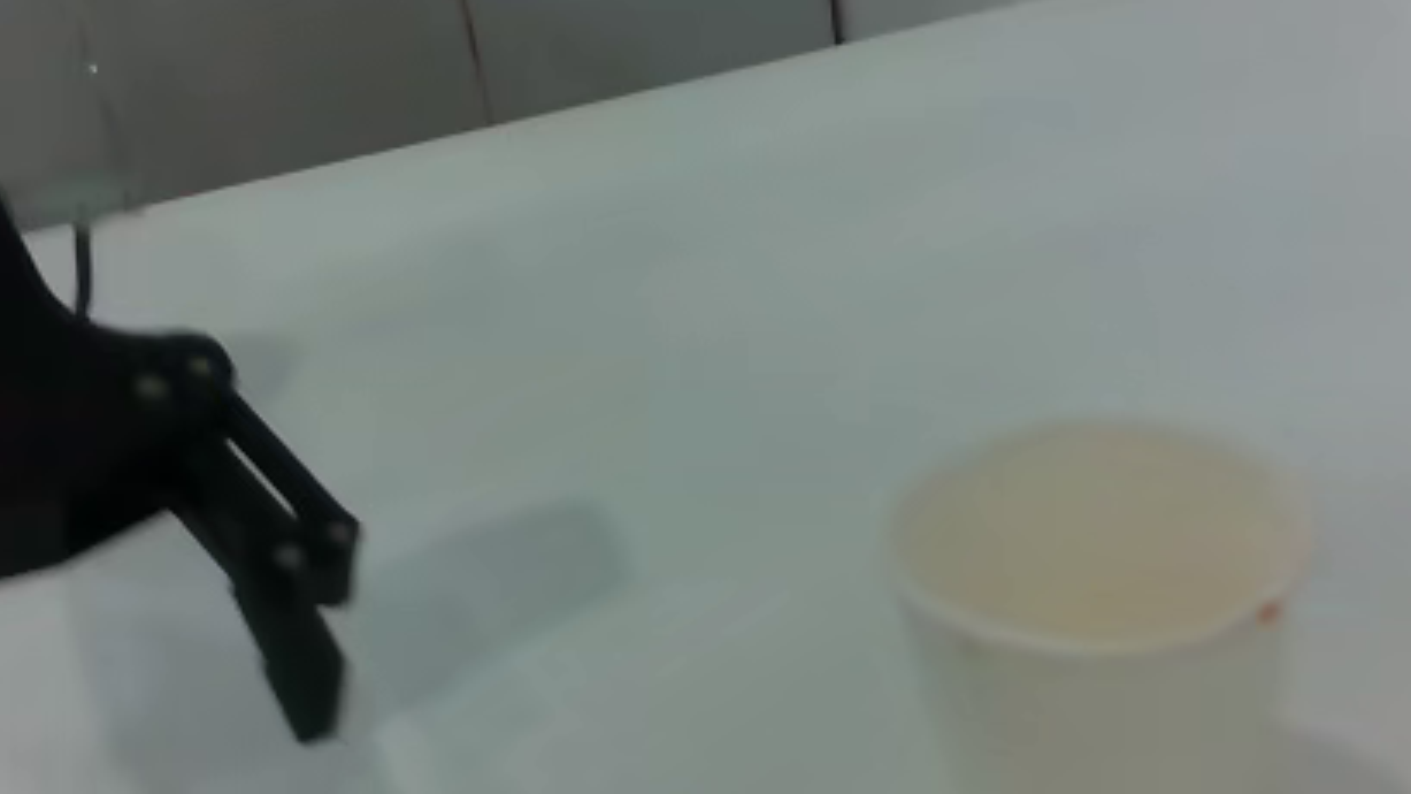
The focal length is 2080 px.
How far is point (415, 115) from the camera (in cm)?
209.2
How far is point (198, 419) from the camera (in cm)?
35.1
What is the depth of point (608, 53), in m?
2.083
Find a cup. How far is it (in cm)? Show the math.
Location: (1098, 678)
Endpoints: (916, 663), (1278, 712)
Apparent size = √((1278 − 916)² + (712 − 663)²) = 365 px
Physical size ≈ 6.5 cm
Depth = focal length × physical size ÷ apparent size = 2080 × 6.5 ÷ 365 = 37.0 cm
